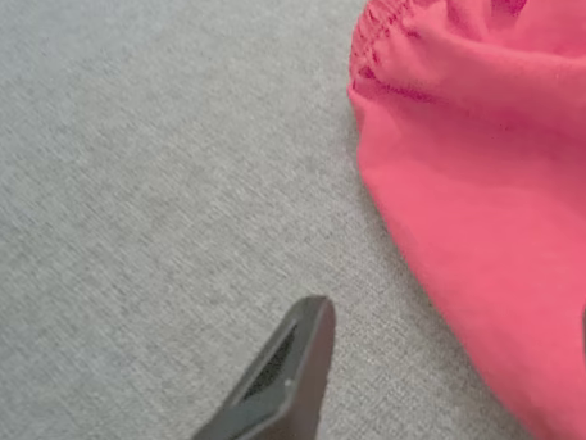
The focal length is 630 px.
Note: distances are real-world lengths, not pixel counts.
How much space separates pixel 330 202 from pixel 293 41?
98 millimetres

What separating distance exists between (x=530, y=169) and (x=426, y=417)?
72mm

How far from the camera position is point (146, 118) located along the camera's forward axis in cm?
24.8

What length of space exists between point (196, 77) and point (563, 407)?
0.19m

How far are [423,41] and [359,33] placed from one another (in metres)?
0.04

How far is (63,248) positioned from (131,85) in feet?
0.27

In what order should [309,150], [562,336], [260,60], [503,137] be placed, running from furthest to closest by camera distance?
[260,60] > [309,150] > [503,137] > [562,336]

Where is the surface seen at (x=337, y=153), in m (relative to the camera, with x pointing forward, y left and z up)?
(0.220, -0.016, 0.022)

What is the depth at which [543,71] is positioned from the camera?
0.16 m

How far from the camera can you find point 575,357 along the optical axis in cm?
12.5

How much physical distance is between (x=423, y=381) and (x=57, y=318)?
104 millimetres

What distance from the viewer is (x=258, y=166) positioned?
8.71 inches

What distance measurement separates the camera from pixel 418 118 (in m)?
0.20

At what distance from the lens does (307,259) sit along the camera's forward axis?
189 millimetres

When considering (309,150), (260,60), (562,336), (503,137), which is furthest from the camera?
(260,60)

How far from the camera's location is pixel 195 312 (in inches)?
7.25

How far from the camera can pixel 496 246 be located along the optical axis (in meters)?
0.15

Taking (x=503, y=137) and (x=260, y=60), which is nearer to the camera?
(x=503, y=137)

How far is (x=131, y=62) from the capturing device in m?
0.28

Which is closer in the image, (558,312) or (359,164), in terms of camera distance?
(558,312)

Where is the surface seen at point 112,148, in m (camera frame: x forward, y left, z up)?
(0.239, 0.059, 0.024)

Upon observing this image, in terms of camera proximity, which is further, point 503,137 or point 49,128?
point 49,128

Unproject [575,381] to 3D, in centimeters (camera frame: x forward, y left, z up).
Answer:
(12.0, -5.7, -3.3)
